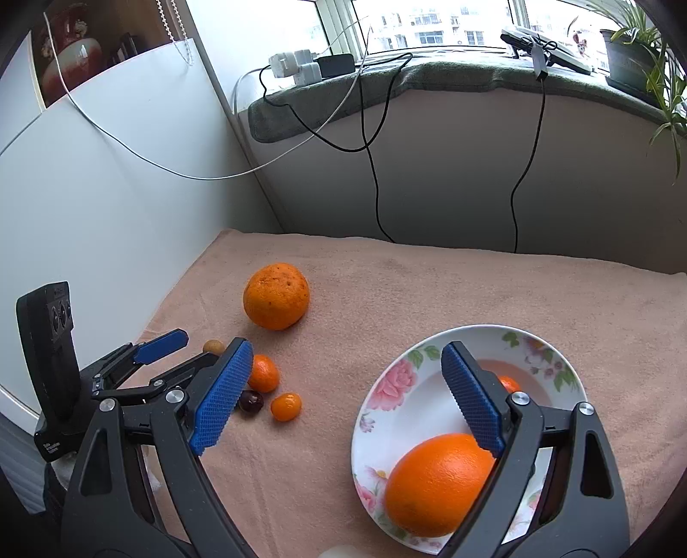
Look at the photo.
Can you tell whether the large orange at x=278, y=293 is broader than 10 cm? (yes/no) No
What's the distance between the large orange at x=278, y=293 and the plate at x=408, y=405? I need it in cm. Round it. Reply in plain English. My estimate is 16 cm.
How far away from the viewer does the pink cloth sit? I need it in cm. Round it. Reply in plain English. Roughly 16 cm from the viewpoint.
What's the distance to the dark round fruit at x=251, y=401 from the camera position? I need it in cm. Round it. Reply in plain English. 21 cm.
